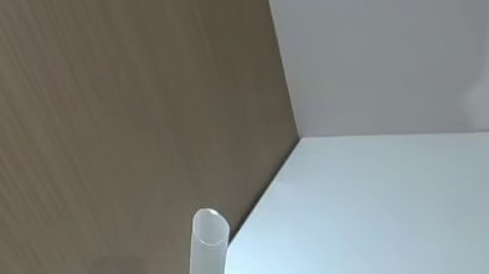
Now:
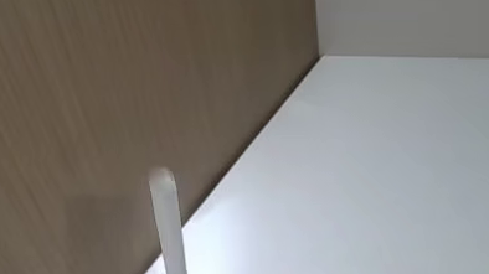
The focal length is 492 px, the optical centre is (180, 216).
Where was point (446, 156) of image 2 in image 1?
[405, 224]
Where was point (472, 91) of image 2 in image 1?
[427, 162]
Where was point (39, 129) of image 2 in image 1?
[69, 242]
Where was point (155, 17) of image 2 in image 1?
[152, 141]
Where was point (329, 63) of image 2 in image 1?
[307, 144]
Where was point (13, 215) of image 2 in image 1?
out of view
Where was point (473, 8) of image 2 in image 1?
[421, 92]
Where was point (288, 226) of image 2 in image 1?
out of view
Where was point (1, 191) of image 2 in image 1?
out of view
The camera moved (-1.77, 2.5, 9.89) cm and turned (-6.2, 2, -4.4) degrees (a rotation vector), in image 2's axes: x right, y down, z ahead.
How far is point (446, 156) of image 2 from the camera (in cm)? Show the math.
Match in image 1: (405, 224)
Lens distortion: small
Without the rotation = (405, 224) rotated by (6.2, -2, 4.4) degrees = (386, 187)
Disparity in x = 386 - 446 = -60 px
Pixels from centre = 386 - 180 = 206 px
Depth = (focal length * move right - pixels from centre * move ahead) / disparity = (492 * (-1.77) - 206 * 9.89) / (-60) = (-870.84 - 2037.34) / (-60) = -2908.18 / (-60) = 48.5 cm
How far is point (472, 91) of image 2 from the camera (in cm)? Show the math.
Match in image 1: (427, 162)
Lens distortion: small
Without the rotation = (427, 162) rotated by (6.2, -2, 4.4) degrees = (415, 127)
Disparity in x = 415 - 472 = -57 px
Pixels from centre = 415 - 180 = 235 px
Depth = (focal length * move right - pixels from centre * move ahead) / disparity = (492 * (-1.77) - 235 * 9.89) / (-57) = (-870.84 - 2324.15) / (-57) = -3194.99 / (-57) = 56.1 cm
